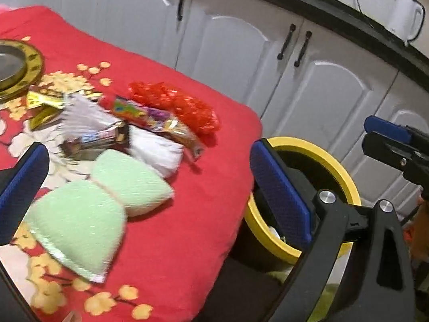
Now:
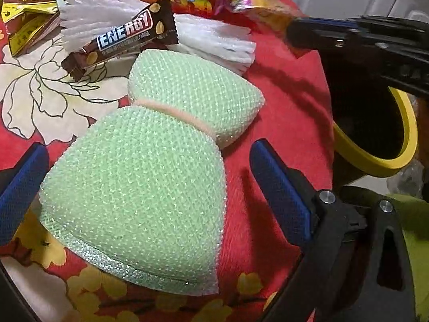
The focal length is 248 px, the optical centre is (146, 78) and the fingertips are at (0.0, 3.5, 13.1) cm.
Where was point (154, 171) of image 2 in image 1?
[88, 215]
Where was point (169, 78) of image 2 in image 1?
[112, 170]
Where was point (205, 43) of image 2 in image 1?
[145, 152]
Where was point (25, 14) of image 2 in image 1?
[42, 106]
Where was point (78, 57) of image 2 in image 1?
[68, 145]
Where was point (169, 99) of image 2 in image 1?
[108, 182]
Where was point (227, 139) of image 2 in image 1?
[135, 210]
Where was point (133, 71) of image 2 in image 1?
[96, 161]
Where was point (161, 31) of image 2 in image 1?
[121, 139]
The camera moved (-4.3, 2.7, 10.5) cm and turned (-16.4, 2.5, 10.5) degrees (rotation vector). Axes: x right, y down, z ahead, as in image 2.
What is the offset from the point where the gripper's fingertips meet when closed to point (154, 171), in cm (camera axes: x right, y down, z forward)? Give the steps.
In image 1: (88, 215)
Lens distortion: too large to triangulate
Depth ≈ 9.2 cm
Right of the camera ≈ 0.3 cm
Down from the camera ≈ 3.7 cm
From the fingertips = (right, down, depth) - fingertips = (0.3, 3.7, 9.2) - (0.0, 3.5, 13.1) = (0.3, 0.2, -3.9) cm
If I closed now, would that point be between the fingertips? maybe
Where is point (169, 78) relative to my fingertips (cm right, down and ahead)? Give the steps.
In image 1: (112, 170)
Lens distortion: small
Corrected for the turn = (112, 170) rotated by (16.4, -2.5, -10.5) degrees = (114, 101)
Disparity in x = 114 - 169 = -55 px
Pixels from centre = 114 - 146 = -32 px
Depth = (focal length × move right - pixels from centre × move ahead) / disparity = (248 × (-4.3) - (-32) × 10.5) / (-55) = (-1066.4 - (-336)) / (-55) = -730.4 / (-55) = 13.3 cm
Right of the camera = (x - centre x) × depth / focal length = (169 - 146) × 13.3 / 248 = 1.2 cm
Down from the camera = (y - centre y) × depth / focal length = (78 - 78) × 13.3 / 248 = 0.0 cm
From the fingertips = (right, down, depth) - fingertips = (1.2, 0.0, 13.3) - (0.0, 3.5, 13.1) = (1.2, -3.5, 0.2) cm
If I closed now, would that point be between the fingertips? no
